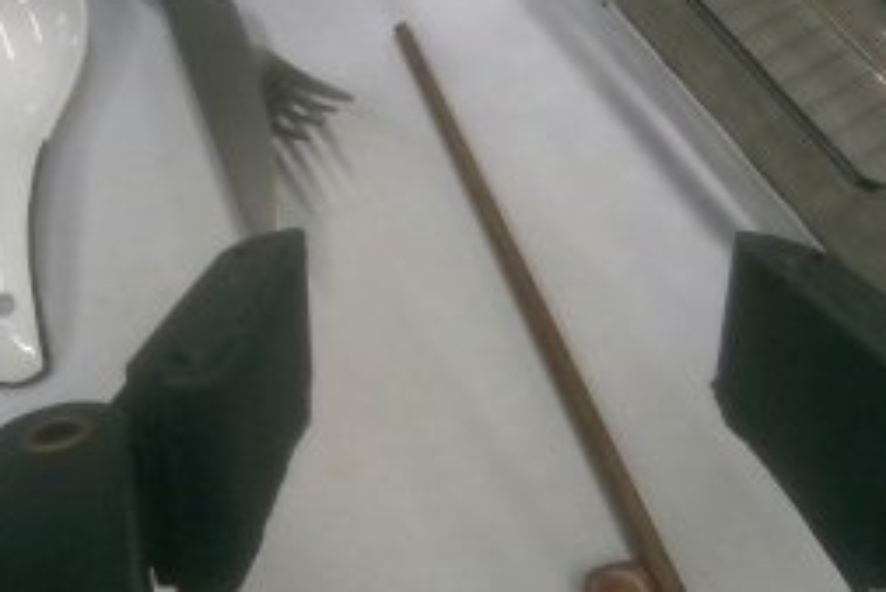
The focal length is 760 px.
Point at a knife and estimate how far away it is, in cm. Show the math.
Pixel: (208, 29)
Edge pixels: (168, 26), (230, 2)
Size in the image = √((230 − 168)² + (26 − 2)²) = 66 px
Real size ≈ 2.1 cm
Distance = focal length × real size ÷ size in the image = 760 × 2.1 ÷ 66 = 24.2 cm
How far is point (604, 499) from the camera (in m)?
0.18
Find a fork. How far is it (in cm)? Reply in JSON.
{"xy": [302, 99], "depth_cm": 23.0}
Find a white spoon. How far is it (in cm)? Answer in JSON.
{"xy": [19, 8], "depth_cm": 23.0}
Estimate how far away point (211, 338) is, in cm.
7.4
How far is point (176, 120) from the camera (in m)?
0.23
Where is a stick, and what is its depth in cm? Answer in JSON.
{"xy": [635, 523], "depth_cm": 18.0}
